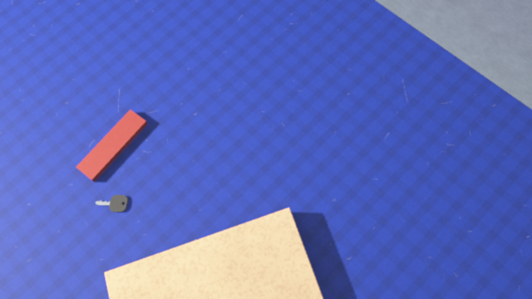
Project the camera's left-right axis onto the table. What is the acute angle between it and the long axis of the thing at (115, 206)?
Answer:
4°
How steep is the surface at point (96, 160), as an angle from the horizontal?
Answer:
0°
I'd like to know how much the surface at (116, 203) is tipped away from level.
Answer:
0°
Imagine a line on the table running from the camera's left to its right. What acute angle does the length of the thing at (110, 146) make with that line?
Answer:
52°
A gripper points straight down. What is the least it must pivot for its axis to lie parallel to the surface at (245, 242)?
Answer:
90°
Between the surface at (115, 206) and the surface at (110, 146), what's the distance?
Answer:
8 centimeters
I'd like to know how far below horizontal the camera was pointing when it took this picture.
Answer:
67°
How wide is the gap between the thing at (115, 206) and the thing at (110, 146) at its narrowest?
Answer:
3 centimeters
